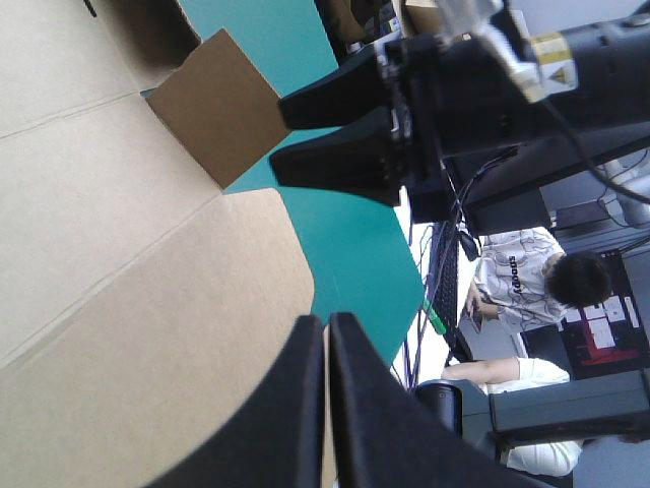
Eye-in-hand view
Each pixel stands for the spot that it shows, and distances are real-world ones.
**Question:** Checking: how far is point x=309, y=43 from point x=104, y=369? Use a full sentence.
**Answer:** Point x=309, y=43 and point x=104, y=369 sit about 54.8 cm from each other.

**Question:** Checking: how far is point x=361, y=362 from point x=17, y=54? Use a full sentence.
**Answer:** Point x=361, y=362 and point x=17, y=54 sit about 32.1 cm from each other.

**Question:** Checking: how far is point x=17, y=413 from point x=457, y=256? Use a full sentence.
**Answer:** Point x=17, y=413 and point x=457, y=256 sit about 137.1 cm from each other.

